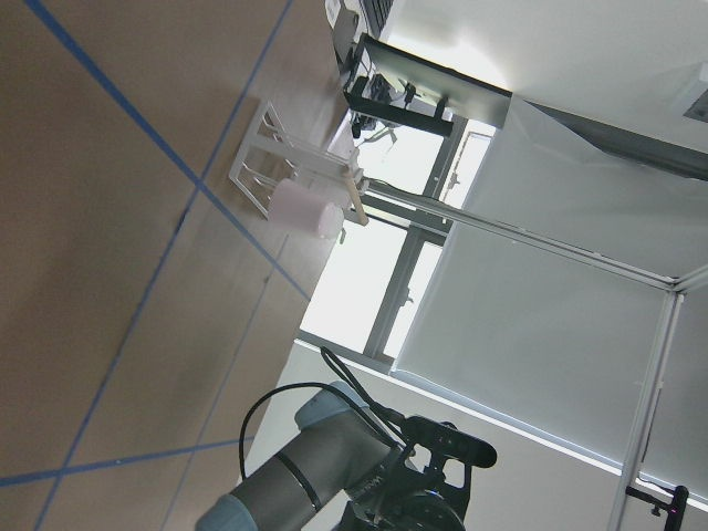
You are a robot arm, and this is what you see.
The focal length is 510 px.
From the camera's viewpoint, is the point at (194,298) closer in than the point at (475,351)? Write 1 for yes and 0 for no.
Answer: 1
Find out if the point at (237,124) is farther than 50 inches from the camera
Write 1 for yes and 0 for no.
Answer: 0
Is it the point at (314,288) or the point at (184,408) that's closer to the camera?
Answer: The point at (184,408).
